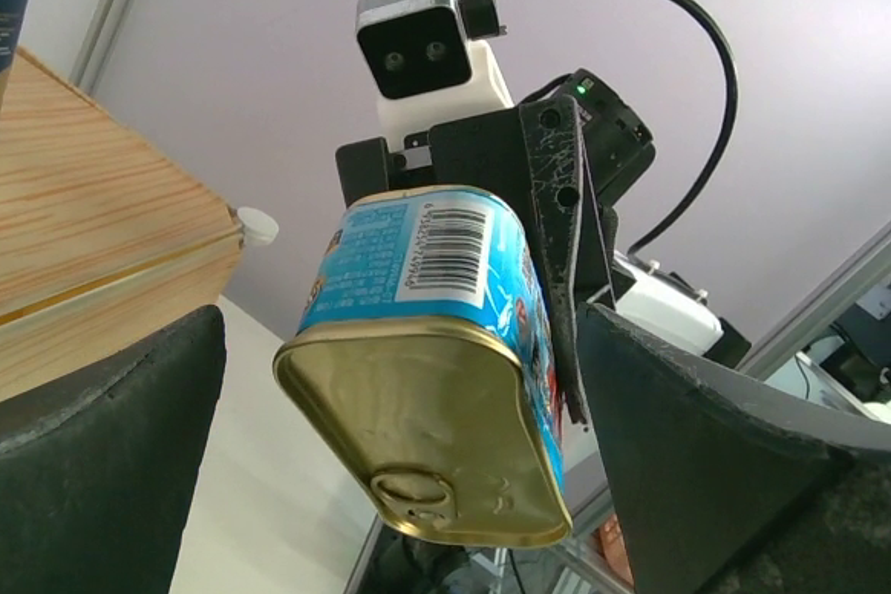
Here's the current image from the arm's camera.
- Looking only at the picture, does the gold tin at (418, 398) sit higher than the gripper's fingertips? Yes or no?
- No.
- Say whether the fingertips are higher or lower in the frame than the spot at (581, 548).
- The fingertips are higher in the frame.
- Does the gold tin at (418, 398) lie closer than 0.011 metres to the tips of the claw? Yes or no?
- No
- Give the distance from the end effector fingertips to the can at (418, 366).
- 1.1 inches, roughly.
